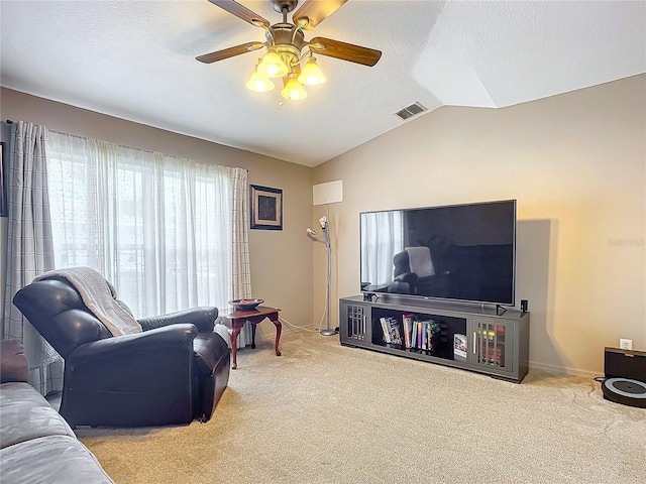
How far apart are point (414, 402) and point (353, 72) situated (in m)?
2.53

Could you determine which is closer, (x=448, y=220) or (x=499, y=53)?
(x=499, y=53)

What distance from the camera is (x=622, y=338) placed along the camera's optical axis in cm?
280

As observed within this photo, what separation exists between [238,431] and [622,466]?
2.02 meters

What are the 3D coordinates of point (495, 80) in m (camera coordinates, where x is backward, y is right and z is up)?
(-2.91, 1.42, 1.34)

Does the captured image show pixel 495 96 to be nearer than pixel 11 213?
No

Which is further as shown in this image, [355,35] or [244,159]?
[244,159]

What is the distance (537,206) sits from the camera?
10.4ft

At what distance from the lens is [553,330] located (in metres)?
3.09

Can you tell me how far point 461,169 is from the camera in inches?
142

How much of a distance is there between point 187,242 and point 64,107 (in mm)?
1425

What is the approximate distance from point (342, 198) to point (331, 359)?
203 centimetres

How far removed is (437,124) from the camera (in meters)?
3.73

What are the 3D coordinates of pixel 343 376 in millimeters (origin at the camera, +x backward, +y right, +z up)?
(-2977, 175, -1140)

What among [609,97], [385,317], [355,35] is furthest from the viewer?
[385,317]

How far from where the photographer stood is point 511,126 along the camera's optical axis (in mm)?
3295

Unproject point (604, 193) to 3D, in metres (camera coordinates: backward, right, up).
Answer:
(-2.87, 2.29, 0.40)

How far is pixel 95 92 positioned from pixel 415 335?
3.44 m

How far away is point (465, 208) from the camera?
318cm

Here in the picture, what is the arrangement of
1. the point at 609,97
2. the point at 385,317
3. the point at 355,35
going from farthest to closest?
the point at 385,317 > the point at 609,97 > the point at 355,35

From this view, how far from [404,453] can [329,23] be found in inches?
102

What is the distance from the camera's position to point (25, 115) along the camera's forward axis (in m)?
2.51

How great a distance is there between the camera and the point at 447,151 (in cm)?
368
